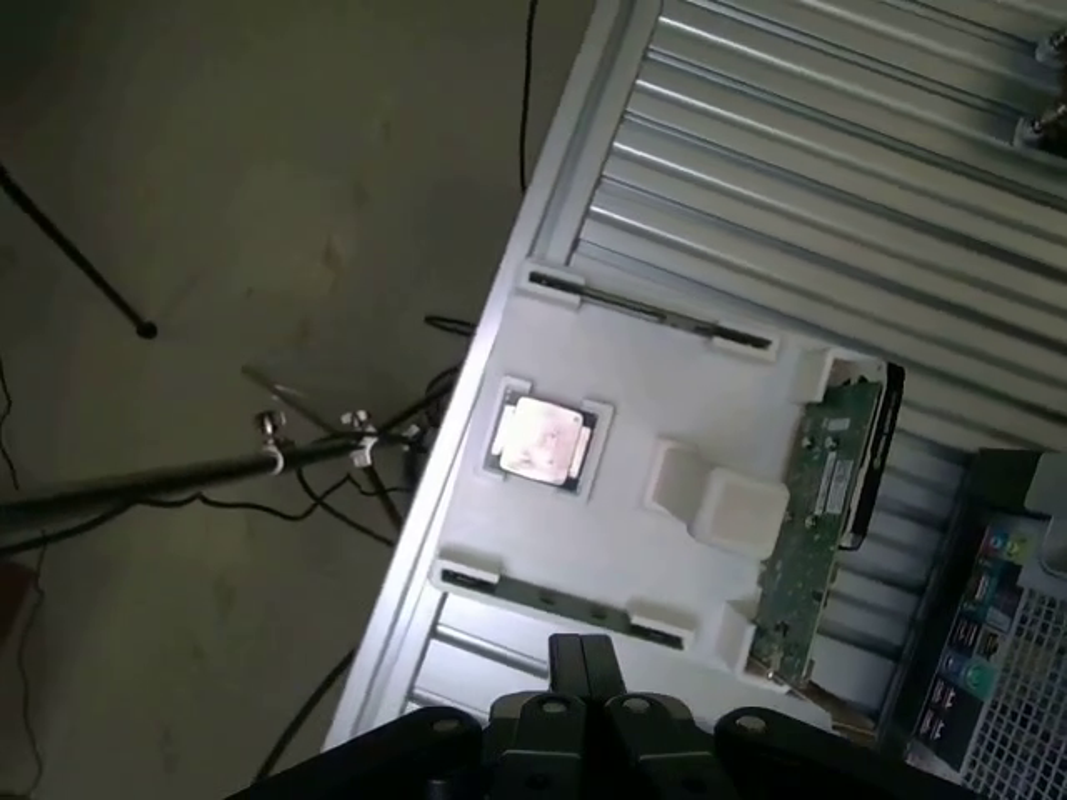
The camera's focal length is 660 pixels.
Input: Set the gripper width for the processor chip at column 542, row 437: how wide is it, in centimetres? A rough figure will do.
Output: 5 centimetres
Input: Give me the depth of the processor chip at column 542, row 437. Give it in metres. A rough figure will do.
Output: 0.36 metres
